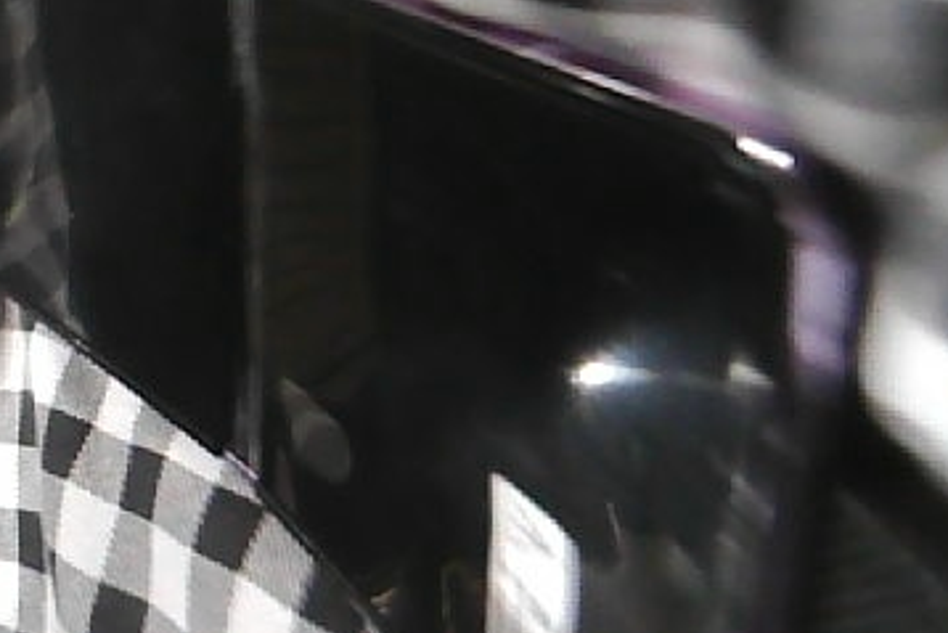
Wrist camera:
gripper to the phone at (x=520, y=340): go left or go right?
Right

